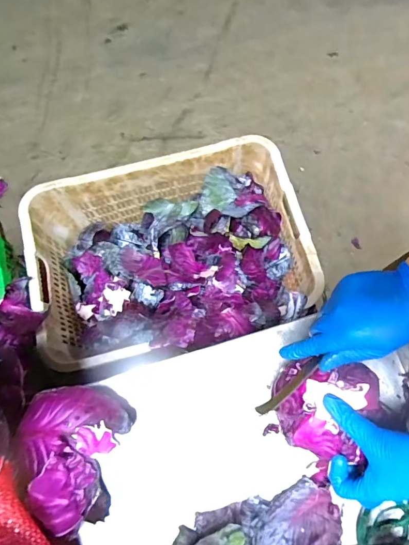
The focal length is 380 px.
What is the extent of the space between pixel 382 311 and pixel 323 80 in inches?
61.70

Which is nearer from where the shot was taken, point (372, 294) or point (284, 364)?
point (372, 294)

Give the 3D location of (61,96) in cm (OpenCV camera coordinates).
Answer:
(-57.9, -71.3, 164.1)

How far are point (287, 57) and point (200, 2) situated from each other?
560mm

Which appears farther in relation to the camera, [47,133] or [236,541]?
[47,133]

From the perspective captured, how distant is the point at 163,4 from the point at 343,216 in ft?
4.160

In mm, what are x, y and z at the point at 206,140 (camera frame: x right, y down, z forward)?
(9, -529, 1581)

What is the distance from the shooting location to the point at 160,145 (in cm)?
159.8

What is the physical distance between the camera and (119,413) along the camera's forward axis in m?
0.482

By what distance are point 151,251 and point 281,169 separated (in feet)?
1.157

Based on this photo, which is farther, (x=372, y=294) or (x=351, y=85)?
(x=351, y=85)

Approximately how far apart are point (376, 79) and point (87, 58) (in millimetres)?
1226

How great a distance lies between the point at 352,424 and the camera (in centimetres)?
37.0

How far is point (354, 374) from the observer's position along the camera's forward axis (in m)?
0.411

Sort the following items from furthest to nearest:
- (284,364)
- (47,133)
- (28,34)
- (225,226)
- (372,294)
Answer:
(28,34)
(47,133)
(225,226)
(284,364)
(372,294)

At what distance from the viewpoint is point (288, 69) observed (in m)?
1.601

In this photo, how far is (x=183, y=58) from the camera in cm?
174.6

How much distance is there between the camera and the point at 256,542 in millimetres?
426

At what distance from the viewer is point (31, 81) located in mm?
1682

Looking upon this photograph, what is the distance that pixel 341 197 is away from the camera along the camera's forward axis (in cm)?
149.9

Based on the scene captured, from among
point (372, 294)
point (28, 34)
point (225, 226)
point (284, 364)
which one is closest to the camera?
point (372, 294)

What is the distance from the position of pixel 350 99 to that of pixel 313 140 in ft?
0.866

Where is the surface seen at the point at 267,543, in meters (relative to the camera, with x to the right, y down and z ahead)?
(0.076, 0.330, 0.445)
